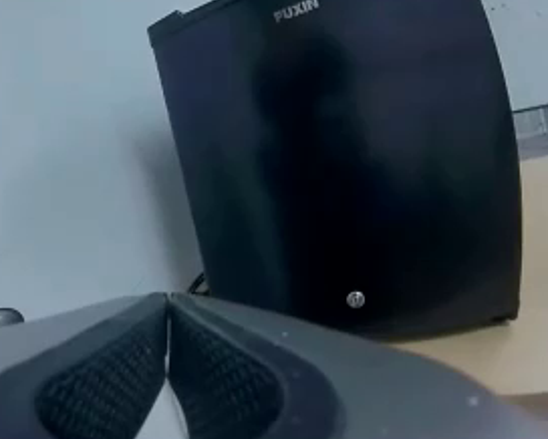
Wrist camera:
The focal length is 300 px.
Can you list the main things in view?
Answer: Mini fridge, light-wood surface, pale wall, gripper fingers
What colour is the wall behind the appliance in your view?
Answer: The wall is a pale bluish white.
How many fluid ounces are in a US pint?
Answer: 16 fluid ounces
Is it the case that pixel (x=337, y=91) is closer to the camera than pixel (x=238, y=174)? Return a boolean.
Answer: true
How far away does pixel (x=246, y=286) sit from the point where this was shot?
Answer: Pixel (x=246, y=286) sits about 45.3 centimeters away.
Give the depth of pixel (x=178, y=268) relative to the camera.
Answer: The depth is 67.4 centimeters.
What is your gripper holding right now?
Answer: Nothing, it's empty
